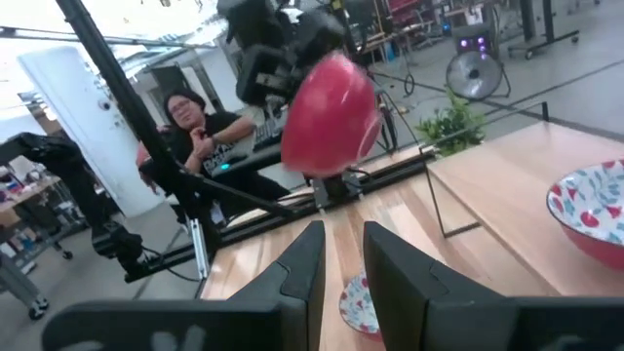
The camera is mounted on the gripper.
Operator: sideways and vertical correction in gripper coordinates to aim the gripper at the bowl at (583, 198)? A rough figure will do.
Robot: right by 0.23 metres, down by 0.06 metres
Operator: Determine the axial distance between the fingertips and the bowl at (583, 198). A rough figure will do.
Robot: about 0.16 metres
